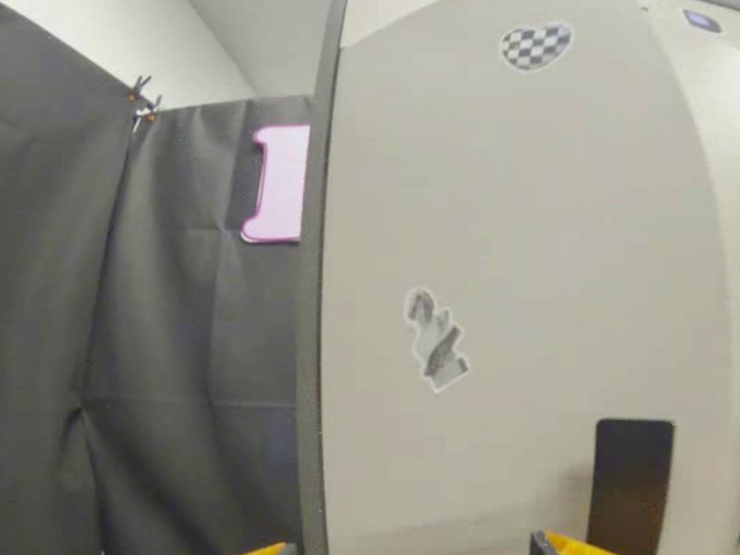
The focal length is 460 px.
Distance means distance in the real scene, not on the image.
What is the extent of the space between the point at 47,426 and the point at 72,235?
1.552 feet

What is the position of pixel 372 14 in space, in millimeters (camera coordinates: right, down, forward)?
(-3, -322, 408)

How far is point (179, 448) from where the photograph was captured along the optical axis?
2.636 feet

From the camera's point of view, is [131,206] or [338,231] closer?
[338,231]

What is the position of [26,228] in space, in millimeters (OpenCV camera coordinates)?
(-724, -137, 742)

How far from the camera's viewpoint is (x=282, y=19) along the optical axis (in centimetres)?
201.4

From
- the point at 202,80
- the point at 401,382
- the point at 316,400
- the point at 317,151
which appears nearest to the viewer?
the point at 401,382

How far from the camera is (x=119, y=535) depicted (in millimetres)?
716

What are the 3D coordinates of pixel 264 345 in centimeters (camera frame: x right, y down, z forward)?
(-21.6, 15.4, 88.8)

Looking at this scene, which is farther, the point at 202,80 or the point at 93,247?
the point at 202,80

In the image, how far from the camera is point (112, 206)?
98.6cm

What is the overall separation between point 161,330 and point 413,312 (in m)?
0.770

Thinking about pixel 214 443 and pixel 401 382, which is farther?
pixel 214 443

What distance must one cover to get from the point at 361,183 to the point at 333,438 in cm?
21.9

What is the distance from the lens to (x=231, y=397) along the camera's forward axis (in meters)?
0.847

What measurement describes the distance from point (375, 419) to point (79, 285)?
879 mm

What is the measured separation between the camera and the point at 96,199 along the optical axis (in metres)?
0.943

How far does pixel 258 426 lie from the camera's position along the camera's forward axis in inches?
32.63

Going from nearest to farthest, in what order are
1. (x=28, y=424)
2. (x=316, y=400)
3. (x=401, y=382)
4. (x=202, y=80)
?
1. (x=401, y=382)
2. (x=316, y=400)
3. (x=28, y=424)
4. (x=202, y=80)

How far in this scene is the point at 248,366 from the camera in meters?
0.872

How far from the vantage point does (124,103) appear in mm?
1061

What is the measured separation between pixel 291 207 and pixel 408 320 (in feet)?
2.492

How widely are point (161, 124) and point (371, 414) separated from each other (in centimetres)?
114.8
